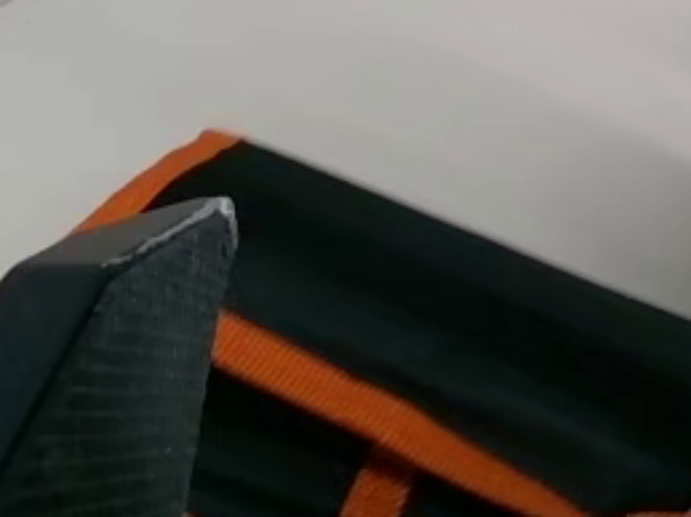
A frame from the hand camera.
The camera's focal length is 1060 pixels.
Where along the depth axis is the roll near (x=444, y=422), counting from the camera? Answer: About 7.9 inches from the camera.
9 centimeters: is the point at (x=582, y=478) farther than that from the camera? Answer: yes
